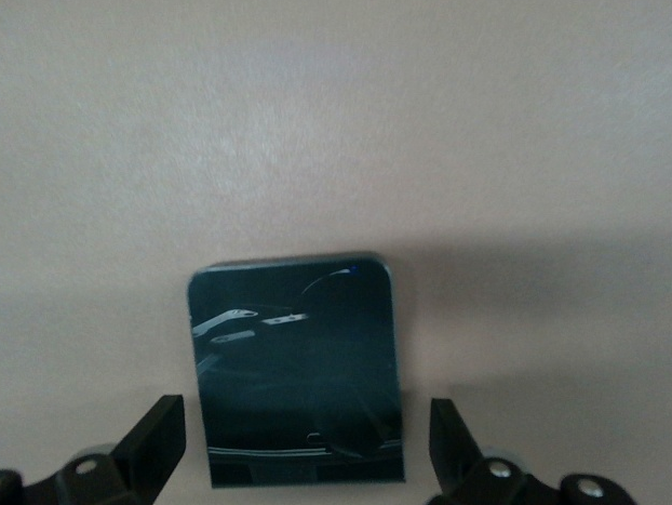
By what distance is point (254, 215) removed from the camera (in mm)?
156

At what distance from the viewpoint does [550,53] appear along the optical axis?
144 millimetres

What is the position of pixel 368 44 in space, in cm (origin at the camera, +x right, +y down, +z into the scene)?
(1.2, -7.4, 14.9)

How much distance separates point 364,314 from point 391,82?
8.2 centimetres

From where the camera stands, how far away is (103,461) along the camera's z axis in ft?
0.357

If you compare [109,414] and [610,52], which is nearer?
[610,52]

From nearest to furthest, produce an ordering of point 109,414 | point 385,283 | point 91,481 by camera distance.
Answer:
point 91,481
point 385,283
point 109,414

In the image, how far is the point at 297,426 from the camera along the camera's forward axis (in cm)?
14.7

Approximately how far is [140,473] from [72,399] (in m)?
0.071

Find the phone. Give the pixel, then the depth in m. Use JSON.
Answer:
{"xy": [298, 368], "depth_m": 0.146}

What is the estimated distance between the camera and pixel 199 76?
0.154m

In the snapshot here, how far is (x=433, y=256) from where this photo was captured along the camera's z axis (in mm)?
152

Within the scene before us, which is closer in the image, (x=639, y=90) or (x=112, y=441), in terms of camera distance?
(x=639, y=90)

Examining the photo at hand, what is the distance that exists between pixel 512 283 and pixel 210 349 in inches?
4.37

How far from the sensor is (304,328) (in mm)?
145

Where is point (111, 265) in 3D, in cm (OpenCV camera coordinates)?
(-8.7, 0.5, 16.2)

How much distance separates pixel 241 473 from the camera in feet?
0.491

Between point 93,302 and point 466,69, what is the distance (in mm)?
165
